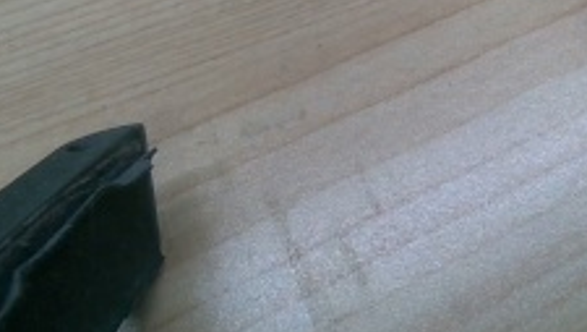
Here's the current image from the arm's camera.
closer to viewer pixel (x=50, y=16) vs pixel (x=442, y=270) ... Pixel (x=442, y=270).
closer to viewer pixel (x=84, y=270) vs pixel (x=19, y=103) ... Pixel (x=84, y=270).
closer to viewer pixel (x=397, y=134) vs pixel (x=142, y=231) ... Pixel (x=142, y=231).
pixel (x=50, y=16) distance from pixel (x=142, y=231) ... 64 millimeters.
